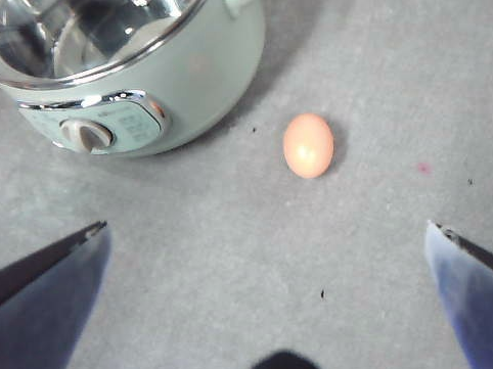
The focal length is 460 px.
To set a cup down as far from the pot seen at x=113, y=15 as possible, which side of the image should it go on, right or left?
Right
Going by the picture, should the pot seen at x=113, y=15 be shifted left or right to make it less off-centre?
Right
